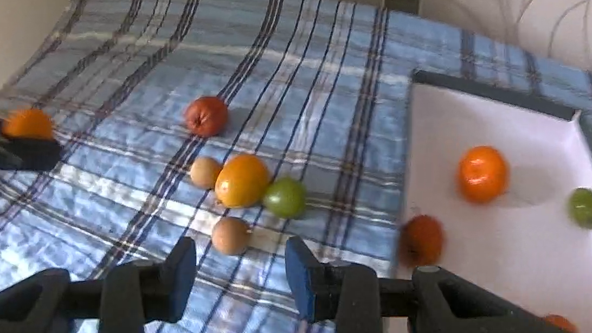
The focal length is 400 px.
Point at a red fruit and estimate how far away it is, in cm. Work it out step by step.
Pixel: (207, 115)
Endpoints: (183, 117), (229, 117)
Size in pixels = 229 − 183 = 46 px
Real size ≈ 3.7 cm
Distance = focal length × real size / size in pixels = 400 × 3.7 / 46 = 32.2 cm
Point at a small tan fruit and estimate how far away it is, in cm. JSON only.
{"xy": [230, 235], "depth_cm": 23.5}
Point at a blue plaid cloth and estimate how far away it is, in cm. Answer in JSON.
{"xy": [126, 74], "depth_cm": 41.7}
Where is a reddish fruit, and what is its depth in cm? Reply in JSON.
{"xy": [422, 238], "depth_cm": 20.3}
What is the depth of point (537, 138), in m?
0.286
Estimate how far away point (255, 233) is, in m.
0.255
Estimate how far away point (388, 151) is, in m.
0.302
